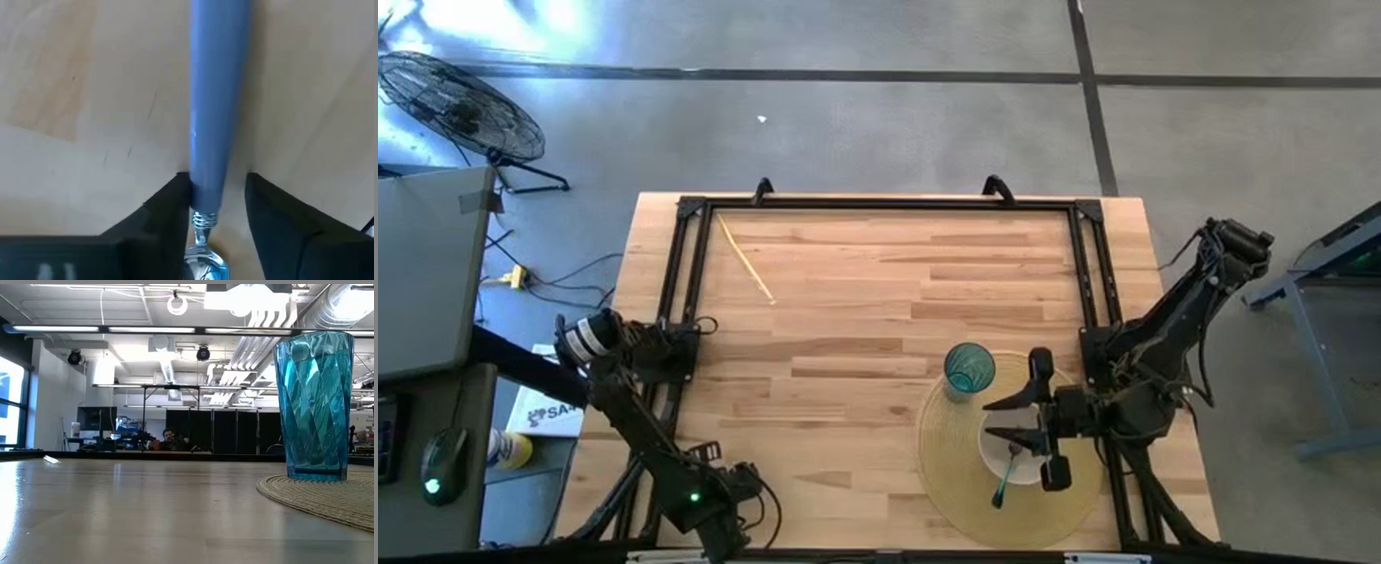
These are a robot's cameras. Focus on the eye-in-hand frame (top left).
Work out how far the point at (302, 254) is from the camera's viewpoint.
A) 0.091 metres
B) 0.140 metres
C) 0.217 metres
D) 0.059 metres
D) 0.059 metres
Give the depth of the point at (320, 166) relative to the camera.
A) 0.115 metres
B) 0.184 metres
A) 0.115 metres
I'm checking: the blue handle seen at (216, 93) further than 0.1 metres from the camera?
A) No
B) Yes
A) No
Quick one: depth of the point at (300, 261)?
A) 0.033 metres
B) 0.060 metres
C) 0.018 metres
B) 0.060 metres
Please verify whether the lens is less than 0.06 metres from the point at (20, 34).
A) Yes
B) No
B) No
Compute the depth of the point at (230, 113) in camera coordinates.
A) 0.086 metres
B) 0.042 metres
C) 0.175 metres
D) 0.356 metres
A) 0.086 metres
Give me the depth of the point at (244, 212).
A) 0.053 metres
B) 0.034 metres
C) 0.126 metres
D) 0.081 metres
C) 0.126 metres
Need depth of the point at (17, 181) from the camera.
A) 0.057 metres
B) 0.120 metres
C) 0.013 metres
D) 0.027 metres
B) 0.120 metres
